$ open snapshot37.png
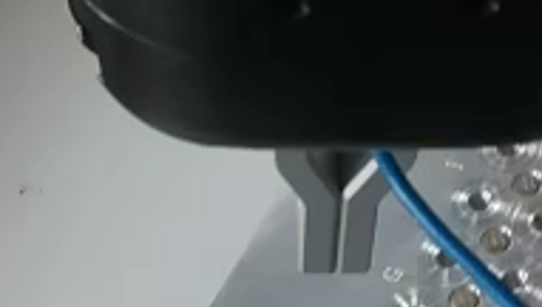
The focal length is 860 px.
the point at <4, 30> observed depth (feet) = 5.2
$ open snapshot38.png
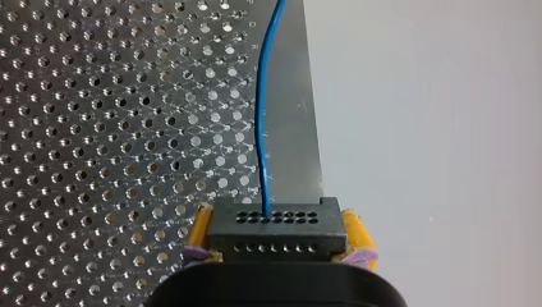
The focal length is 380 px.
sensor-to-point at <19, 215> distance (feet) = 1.1
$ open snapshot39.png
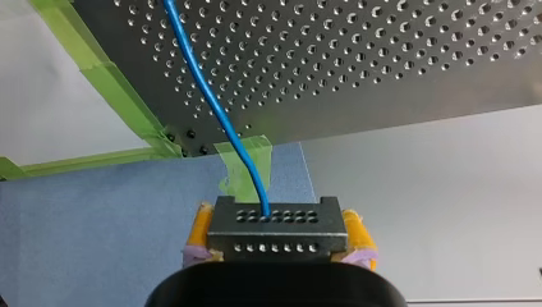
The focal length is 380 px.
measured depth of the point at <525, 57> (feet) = 1.1
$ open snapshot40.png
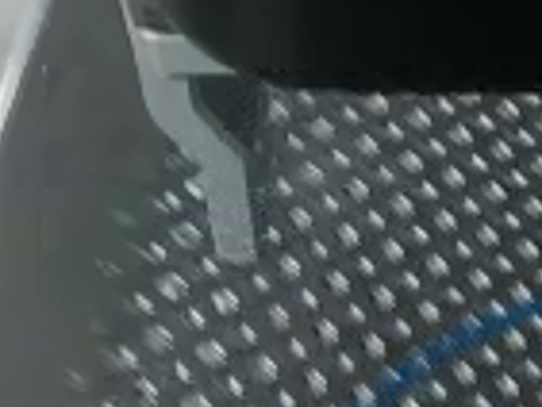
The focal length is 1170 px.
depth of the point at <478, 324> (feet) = 1.5
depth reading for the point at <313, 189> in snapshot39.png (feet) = 2.3
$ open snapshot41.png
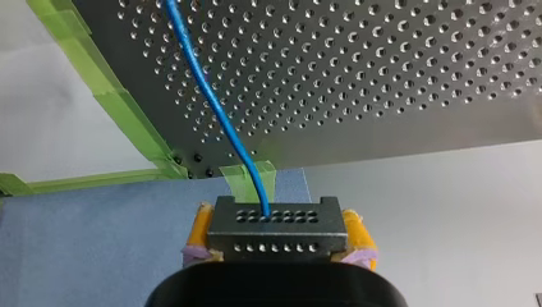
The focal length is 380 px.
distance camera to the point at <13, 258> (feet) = 2.3
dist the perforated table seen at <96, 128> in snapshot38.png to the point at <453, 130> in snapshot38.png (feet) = 1.1
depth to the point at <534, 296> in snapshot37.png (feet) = 0.7
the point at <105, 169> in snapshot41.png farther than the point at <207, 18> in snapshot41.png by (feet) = 0.6
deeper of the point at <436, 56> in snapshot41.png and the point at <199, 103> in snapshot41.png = point at <199, 103> in snapshot41.png
